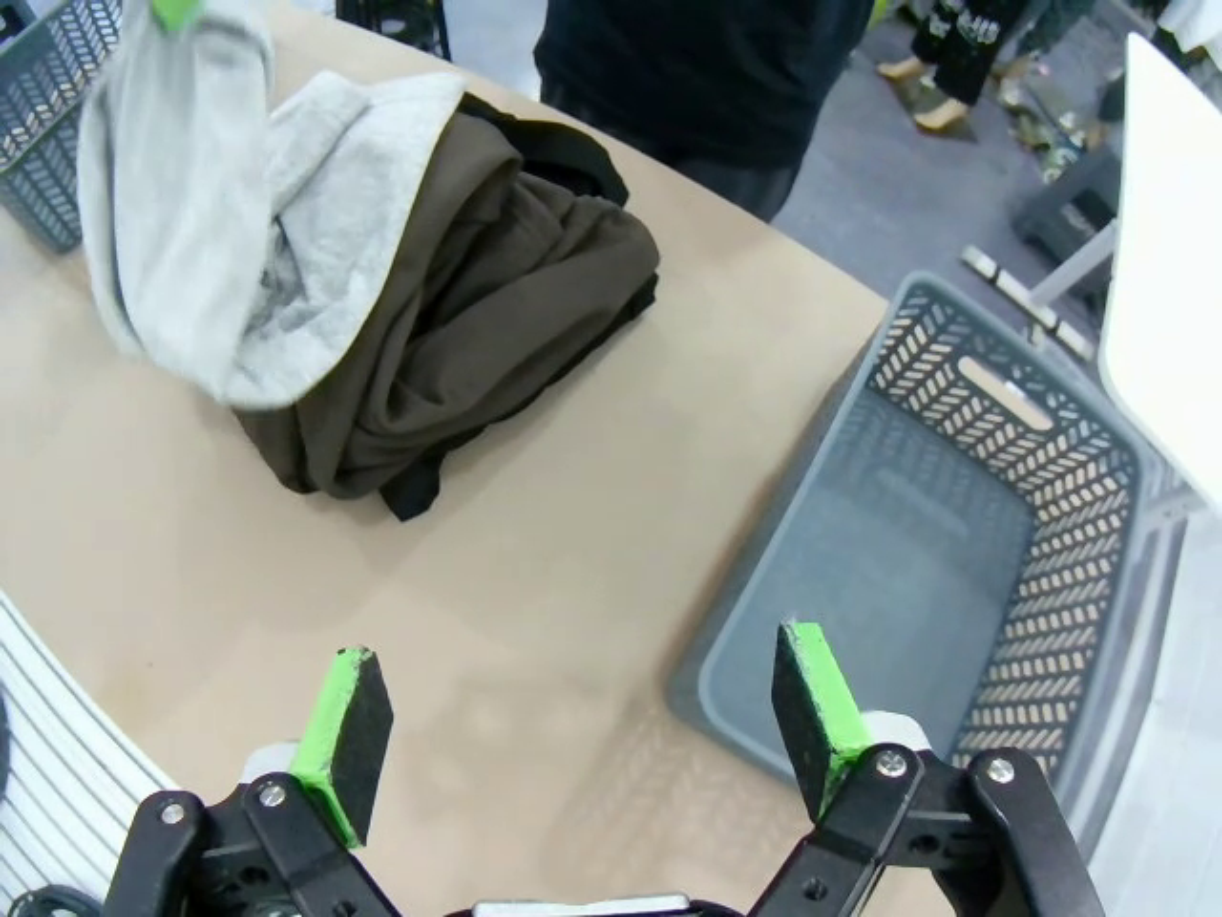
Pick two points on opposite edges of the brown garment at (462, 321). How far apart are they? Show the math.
Real size: about 21.1 cm
Edge pixels: (336, 496), (559, 188)
Size in pixels = sqrt((559 - 336)^2 + (496 - 188)^2) = 380 px
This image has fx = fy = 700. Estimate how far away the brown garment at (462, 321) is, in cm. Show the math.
Distance from the camera = focal length * real size / size in pixels = 700 * 21.1 / 380 = 38.9 cm
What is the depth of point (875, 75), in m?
2.008
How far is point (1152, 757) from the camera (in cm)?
122.5
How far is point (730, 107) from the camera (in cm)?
60.9
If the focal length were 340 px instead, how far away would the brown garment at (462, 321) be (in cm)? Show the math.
Distance from the camera = focal length * real size / size in pixels = 340 * 21.1 / 380 = 18.9 cm
